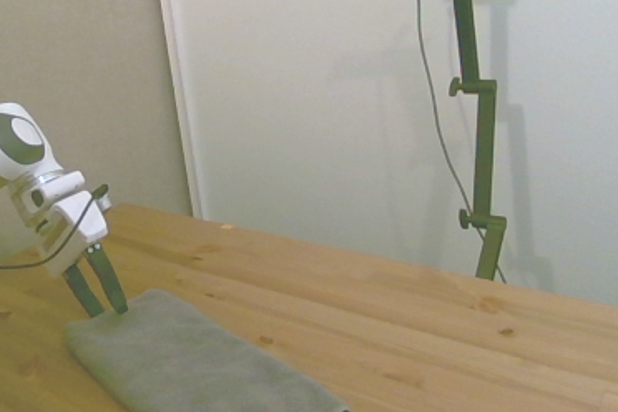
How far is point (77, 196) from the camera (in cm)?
88.8
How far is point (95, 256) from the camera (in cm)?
89.6
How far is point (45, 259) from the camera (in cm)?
100.4
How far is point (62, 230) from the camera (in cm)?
91.5
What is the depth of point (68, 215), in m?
0.870
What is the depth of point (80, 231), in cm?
86.6
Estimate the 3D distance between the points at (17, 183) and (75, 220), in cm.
12.3
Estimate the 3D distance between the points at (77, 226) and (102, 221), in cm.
3.4
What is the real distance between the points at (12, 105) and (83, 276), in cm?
27.6
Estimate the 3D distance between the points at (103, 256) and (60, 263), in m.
0.097
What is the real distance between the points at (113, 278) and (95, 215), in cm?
9.4
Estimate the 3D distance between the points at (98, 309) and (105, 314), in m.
0.012
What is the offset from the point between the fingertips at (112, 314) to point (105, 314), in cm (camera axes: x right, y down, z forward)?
-1.6, 1.0, 3.7
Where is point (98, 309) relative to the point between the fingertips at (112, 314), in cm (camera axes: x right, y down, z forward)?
-2.6, 0.3, 3.6
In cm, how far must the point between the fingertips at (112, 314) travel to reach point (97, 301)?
5.0
